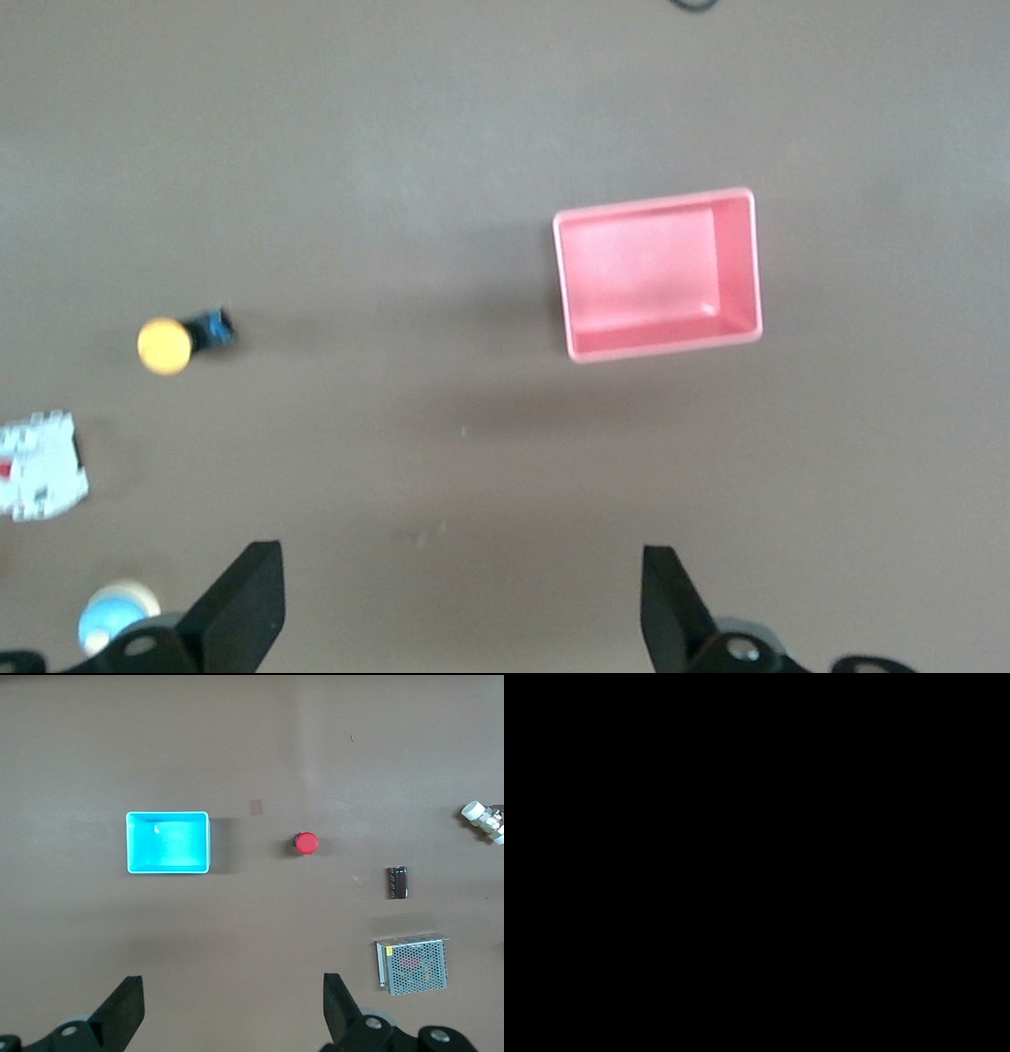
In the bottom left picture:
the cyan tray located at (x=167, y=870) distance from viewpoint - 55.7 cm.
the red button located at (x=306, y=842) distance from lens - 52.7 cm.
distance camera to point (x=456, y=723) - 58.9 cm.
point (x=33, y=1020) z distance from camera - 62.8 cm.
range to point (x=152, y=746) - 59.3 cm.
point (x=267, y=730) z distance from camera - 59.1 cm.
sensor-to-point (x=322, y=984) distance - 62.3 cm.
